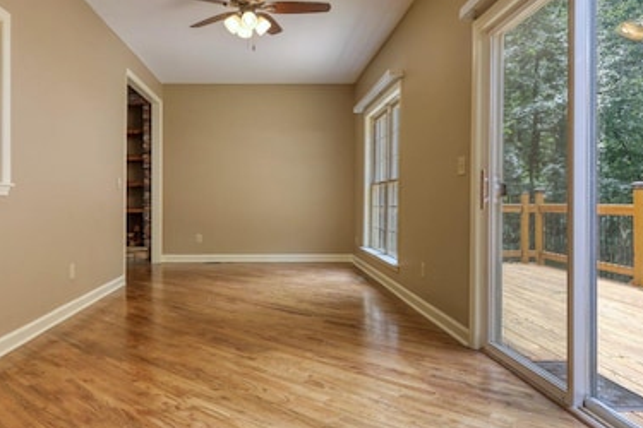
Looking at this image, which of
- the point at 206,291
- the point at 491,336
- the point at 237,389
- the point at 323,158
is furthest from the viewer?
the point at 323,158

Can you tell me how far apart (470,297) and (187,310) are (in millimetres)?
2178

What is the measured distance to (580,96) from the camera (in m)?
2.09

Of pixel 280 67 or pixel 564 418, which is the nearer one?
pixel 564 418

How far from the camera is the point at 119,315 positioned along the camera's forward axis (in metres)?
3.57

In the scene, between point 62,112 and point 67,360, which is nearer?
point 67,360

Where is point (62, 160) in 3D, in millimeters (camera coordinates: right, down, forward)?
(-1957, -407, 3355)

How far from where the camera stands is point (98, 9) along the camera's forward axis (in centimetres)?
393

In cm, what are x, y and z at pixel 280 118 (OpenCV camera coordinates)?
(-65, -143, 704)

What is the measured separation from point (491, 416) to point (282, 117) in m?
5.64

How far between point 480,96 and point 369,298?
7.42ft

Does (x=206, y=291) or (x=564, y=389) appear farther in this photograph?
(x=206, y=291)

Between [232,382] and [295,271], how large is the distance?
3.88m

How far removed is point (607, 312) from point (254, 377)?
62.6 inches

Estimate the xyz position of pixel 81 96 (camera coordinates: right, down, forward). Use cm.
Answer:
(-200, -97, 370)

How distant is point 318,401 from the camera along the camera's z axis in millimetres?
2130

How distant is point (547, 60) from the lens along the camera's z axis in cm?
241

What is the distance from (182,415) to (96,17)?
3.65 m

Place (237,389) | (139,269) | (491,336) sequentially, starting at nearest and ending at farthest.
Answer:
(237,389), (491,336), (139,269)

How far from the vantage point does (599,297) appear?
2.09m

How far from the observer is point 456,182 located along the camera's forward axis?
10.7 ft

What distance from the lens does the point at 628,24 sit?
192 centimetres

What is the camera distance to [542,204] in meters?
2.44
